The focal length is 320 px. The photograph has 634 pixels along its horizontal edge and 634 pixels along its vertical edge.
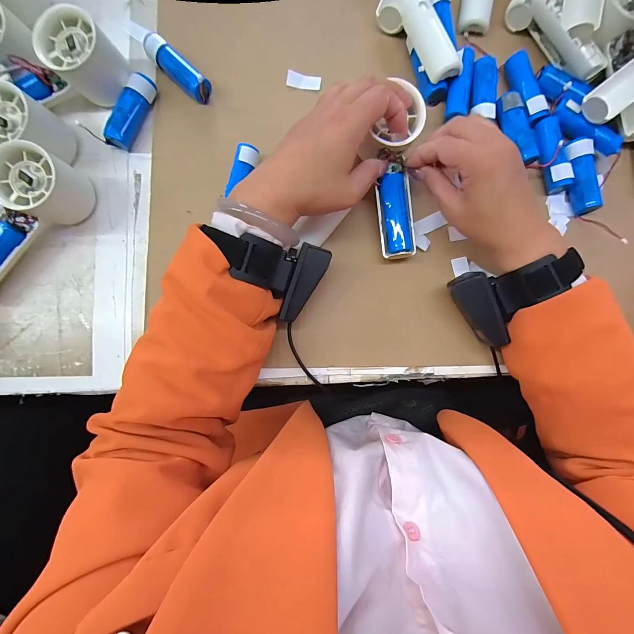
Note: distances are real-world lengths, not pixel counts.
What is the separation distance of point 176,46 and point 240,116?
95mm

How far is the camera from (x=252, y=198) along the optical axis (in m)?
0.24

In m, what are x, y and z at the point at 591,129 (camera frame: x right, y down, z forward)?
(0.274, -0.186, 0.301)

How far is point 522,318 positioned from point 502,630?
8.13 inches

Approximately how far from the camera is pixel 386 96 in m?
0.24

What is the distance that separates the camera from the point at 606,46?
30.0 cm

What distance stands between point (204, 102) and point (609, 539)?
480 millimetres

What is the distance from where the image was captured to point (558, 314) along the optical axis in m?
0.24

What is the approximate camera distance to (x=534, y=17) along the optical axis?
0.31m

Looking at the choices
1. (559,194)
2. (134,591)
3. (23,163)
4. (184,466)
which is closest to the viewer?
(134,591)

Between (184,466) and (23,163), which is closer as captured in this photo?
(184,466)

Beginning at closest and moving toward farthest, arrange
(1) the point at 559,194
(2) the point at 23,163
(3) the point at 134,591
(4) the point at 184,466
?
(3) the point at 134,591 → (4) the point at 184,466 → (2) the point at 23,163 → (1) the point at 559,194

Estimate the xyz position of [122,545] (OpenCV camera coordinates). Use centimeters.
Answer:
(-10.6, 12.6, 18.0)

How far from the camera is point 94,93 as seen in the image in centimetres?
32.0

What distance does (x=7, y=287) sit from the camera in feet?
1.07

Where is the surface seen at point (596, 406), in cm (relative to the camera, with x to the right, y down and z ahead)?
(21.7, 6.9, 23.3)

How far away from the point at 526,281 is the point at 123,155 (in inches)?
15.86

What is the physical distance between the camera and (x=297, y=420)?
294 millimetres

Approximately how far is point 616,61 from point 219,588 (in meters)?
0.54

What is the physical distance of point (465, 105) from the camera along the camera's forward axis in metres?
0.31

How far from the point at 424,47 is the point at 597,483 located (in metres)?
0.42

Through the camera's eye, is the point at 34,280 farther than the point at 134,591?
Yes

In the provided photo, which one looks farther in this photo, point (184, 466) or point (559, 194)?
point (559, 194)
